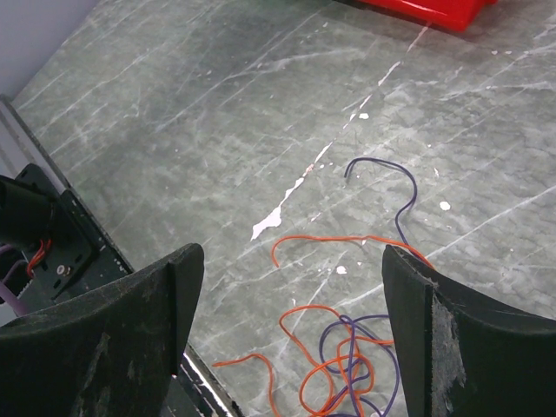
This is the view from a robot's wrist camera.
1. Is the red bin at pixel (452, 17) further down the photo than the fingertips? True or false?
False
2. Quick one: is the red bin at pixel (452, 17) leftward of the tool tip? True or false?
False
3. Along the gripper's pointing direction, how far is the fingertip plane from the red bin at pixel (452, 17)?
~23.7 centimetres
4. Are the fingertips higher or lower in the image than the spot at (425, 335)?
Higher
